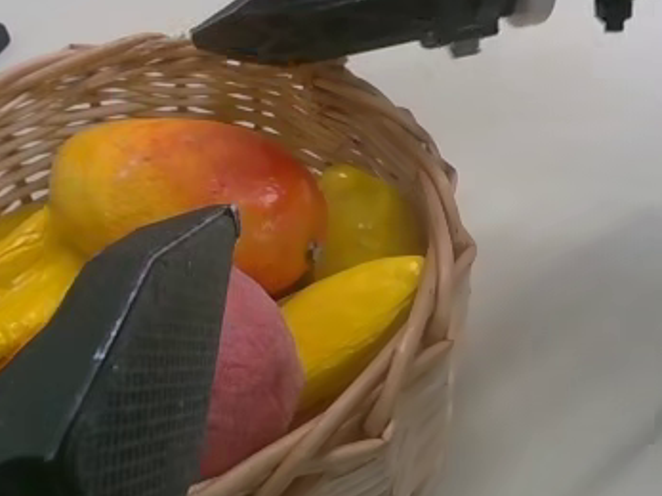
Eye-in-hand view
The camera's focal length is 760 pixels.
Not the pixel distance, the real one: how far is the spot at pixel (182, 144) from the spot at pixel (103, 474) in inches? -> 7.5 inches.
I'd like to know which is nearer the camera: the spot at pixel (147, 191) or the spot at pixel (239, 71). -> The spot at pixel (147, 191).
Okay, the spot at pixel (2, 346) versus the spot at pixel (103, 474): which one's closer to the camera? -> The spot at pixel (103, 474).
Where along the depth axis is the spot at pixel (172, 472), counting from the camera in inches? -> 3.2 inches.
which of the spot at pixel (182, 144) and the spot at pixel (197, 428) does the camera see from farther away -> The spot at pixel (182, 144).
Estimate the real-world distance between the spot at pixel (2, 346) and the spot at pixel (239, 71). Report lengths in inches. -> 5.0 inches.
